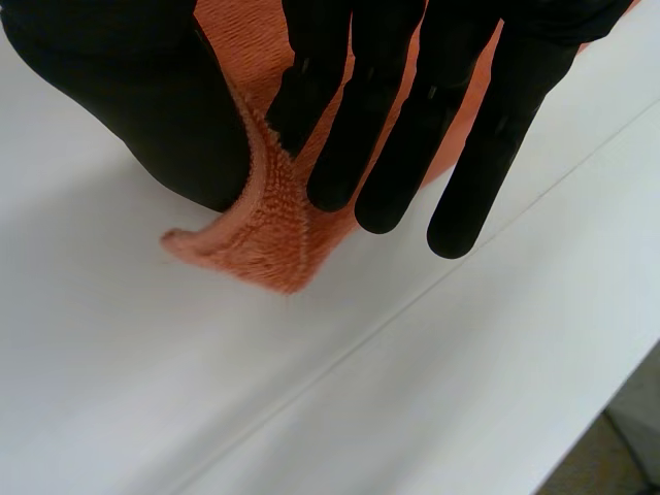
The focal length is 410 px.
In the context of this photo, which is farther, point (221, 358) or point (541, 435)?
point (541, 435)

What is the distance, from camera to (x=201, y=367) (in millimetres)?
185

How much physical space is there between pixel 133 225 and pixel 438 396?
173 millimetres

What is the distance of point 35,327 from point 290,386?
0.372ft

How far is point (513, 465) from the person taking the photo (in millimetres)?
220

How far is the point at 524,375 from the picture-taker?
226 millimetres

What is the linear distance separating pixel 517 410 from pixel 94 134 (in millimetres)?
257

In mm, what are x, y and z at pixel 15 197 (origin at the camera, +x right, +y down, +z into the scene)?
(-133, -20, 173)

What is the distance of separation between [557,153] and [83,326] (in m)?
0.28

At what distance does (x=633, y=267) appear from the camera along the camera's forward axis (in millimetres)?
252

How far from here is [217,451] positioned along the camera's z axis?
0.600ft

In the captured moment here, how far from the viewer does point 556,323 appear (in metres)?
0.23

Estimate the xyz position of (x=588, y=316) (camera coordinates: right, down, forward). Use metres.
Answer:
(0.156, 0.043, 0.240)

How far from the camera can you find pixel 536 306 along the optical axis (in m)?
0.23

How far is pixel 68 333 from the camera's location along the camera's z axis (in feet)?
0.57

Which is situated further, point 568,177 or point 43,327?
point 568,177

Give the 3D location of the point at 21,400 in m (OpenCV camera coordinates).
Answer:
(-0.127, 0.065, 0.167)

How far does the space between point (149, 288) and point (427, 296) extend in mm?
137

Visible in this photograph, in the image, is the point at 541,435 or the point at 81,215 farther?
the point at 541,435

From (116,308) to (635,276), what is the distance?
0.972 feet

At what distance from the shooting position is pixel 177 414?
0.18m
